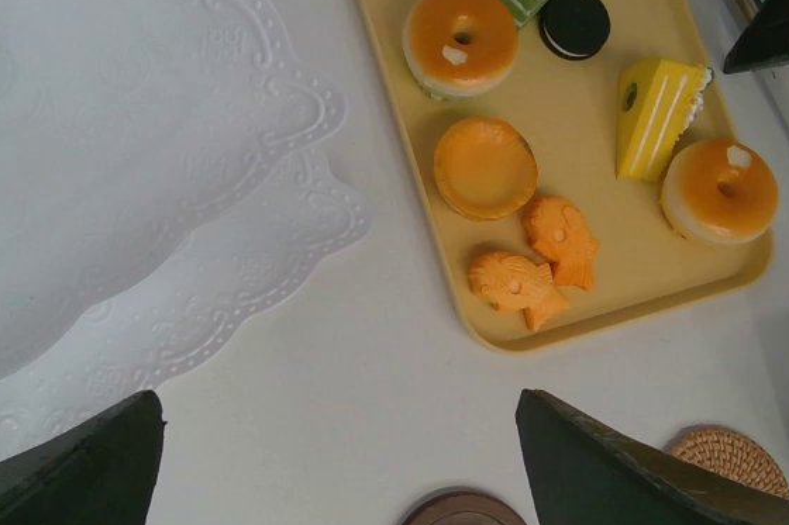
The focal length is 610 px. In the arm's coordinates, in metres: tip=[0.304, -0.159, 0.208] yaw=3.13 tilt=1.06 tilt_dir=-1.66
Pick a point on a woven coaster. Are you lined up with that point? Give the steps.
Woven coaster: pixel (719, 449)
Spot straight below the gripper: (294, 423)
Offset right in the image ≈ 0.264 m
Offset up in the image ≈ -0.017 m
Image right, in the arm's axes = (cos(yaw), sin(yaw)) = (cos(3.13), sin(3.13)) = (-1.000, 0.012)
Image up, in the arm's axes = (-sin(yaw), cos(yaw)) = (-0.012, -1.000)
Move = offset right × image right + offset up × image up = 0.264 × (-1.000, 0.012) + (-0.017) × (-0.012, -1.000) = (-0.264, 0.020) m
New position = tip + move = (0.304, -0.159) + (-0.264, 0.020) = (0.040, -0.139) m
Distance to move = √((-0.264)² + 0.020²) = 0.265 m
Lined up (within 0.02 m)? 0.265 ≥ 0.02, so no
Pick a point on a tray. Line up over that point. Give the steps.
Tray: pixel (661, 272)
Spot straight below the gripper: (294, 423)
Offset right in the image ≈ 0.236 m
Offset up in the image ≈ 0.097 m
Image right, in the arm's axes = (cos(yaw), sin(yaw)) = (cos(3.13), sin(3.13)) = (-1.000, 0.012)
Image up, in the arm's axes = (-sin(yaw), cos(yaw)) = (-0.012, -1.000)
Move = offset right × image right + offset up × image up = 0.236 × (-1.000, 0.012) + 0.097 × (-0.012, -1.000) = (-0.237, -0.094) m
New position = tip + move = (0.304, -0.159) + (-0.237, -0.094) = (0.067, -0.253) m
Distance to move = √((-0.237)² + (-0.094)²) = 0.255 m
Lined up already (within 0.02 m)? 0.255 ≥ 0.02, so no
